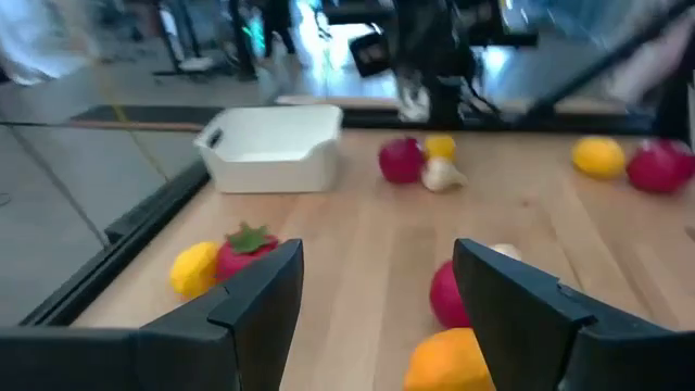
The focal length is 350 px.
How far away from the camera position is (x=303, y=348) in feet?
1.012

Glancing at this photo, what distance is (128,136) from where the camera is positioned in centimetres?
288.4

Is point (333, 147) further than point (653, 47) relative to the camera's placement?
No

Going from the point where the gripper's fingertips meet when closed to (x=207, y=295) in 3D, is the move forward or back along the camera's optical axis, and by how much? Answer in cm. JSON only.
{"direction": "back", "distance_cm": 4.0}

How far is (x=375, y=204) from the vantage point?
480 millimetres

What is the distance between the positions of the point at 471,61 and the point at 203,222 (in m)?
0.483

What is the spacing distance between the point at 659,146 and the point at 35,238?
2.460m

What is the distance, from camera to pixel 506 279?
0.079 meters

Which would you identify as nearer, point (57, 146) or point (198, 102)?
point (57, 146)

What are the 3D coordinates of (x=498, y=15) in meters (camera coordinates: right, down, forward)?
(0.165, -0.204, 0.388)

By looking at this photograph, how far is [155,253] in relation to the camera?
0.424 m

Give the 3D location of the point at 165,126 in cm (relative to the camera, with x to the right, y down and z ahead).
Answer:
(-157.0, -61.5, 297.2)

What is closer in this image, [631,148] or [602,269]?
[602,269]

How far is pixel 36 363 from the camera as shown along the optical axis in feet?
0.117

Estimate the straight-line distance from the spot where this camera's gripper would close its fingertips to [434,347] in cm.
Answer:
17.7

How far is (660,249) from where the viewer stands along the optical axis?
377 millimetres

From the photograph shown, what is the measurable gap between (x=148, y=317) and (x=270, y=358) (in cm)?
33.5

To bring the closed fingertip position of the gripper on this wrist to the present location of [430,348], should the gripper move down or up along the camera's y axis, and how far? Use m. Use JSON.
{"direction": "down", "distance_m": 0.090}

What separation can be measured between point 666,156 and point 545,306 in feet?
1.723

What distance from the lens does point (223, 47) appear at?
3.722 m

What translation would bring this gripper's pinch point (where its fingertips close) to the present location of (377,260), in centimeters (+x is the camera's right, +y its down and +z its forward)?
(2.0, 4.9, 28.2)

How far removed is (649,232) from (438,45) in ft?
1.065

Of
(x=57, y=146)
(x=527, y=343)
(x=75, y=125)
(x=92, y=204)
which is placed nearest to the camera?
(x=527, y=343)

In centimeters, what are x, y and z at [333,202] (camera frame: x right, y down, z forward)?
(-2.3, 0.5, 49.1)

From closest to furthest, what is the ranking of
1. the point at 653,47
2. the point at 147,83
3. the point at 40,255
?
the point at 653,47 < the point at 40,255 < the point at 147,83

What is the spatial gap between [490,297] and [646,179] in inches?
20.15

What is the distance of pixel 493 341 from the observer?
0.086m
